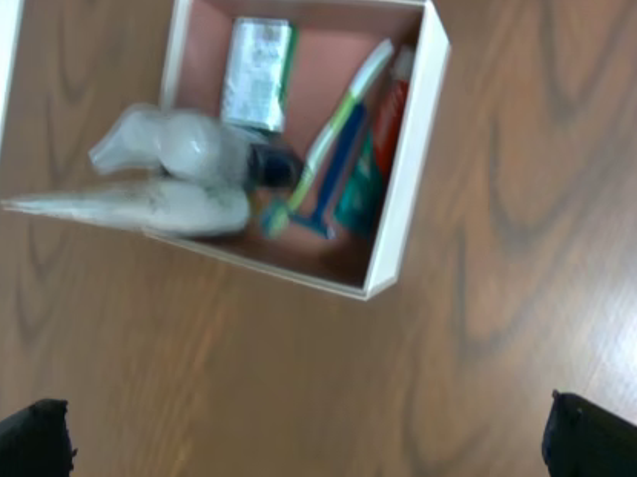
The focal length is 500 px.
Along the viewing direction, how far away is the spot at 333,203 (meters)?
About 0.427 meters.
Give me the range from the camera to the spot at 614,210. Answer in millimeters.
The depth is 356 millimeters.
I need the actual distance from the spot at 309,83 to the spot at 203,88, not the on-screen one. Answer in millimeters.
That's roughly 90 millimeters.
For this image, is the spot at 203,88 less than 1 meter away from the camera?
Yes
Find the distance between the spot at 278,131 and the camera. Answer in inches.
It's about 16.9 inches away.
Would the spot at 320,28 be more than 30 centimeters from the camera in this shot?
Yes
